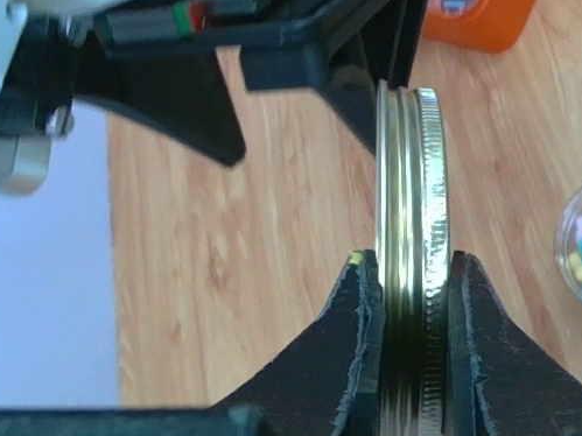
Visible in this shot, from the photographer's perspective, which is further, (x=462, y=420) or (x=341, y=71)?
(x=341, y=71)

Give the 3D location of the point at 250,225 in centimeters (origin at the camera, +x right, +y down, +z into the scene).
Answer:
(-3.3, 0.6, 70.5)

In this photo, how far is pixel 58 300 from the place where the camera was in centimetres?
77.5

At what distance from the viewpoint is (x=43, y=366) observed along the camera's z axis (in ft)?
2.40

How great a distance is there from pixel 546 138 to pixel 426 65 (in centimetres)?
13.6

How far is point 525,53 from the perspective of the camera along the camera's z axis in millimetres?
539

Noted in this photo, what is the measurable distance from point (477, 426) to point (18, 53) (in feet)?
0.44

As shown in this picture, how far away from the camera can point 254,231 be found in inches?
27.45

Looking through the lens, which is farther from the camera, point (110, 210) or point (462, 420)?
point (110, 210)

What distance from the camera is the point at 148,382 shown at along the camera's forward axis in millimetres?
748

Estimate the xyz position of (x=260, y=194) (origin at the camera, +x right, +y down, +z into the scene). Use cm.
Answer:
(-2.4, -2.2, 70.5)

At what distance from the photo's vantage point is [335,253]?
62.3cm

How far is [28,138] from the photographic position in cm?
17.4

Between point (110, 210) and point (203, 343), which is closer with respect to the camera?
point (203, 343)

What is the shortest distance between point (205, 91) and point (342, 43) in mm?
117

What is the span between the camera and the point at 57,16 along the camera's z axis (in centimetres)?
17.9

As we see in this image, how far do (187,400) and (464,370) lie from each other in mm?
640

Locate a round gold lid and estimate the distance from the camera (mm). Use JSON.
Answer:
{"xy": [411, 148], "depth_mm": 134}
